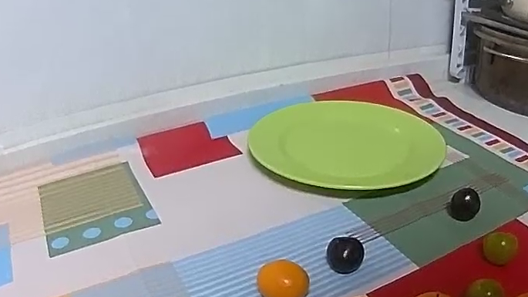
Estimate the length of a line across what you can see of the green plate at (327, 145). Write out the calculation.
Real size ≈ 21.7 cm
Edges: (248, 145), (445, 145)
Size in the image = 445 - 248 = 197 px
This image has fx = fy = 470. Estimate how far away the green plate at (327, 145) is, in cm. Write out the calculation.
Distance from the camera = focal length × real size / size in the image = 470 × 21.7 / 197 = 51.8 cm
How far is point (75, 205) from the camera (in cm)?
46.1
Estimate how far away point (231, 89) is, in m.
0.582
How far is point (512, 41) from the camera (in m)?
0.558
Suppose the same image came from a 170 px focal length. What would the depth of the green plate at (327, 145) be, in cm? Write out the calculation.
Distance from the camera = focal length × real size / size in the image = 170 × 21.7 / 197 = 18.7 cm
